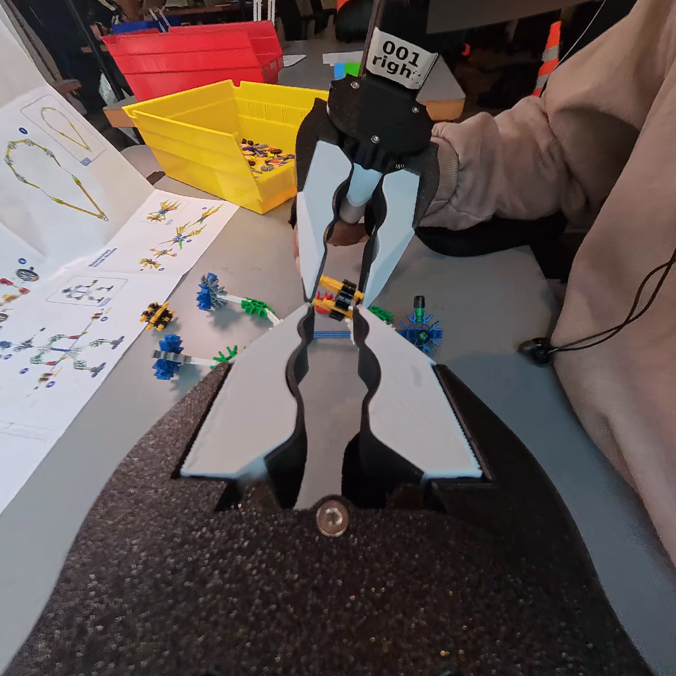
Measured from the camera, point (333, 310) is 161 mm away.
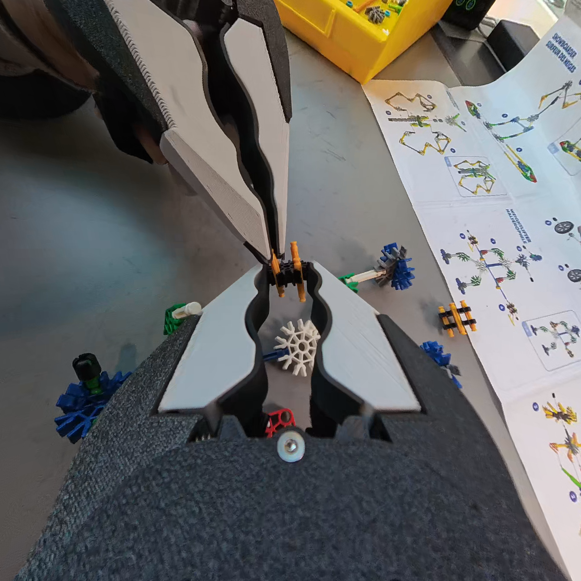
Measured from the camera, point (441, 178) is 270 mm away.
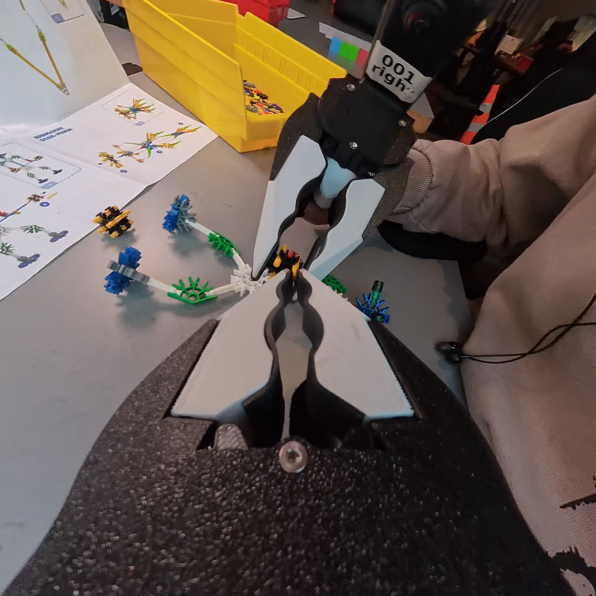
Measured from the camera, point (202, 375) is 74 mm away.
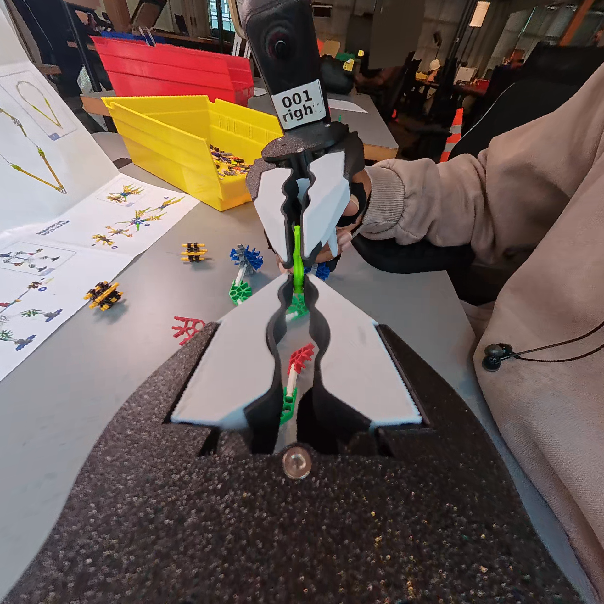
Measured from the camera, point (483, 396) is 216 mm away.
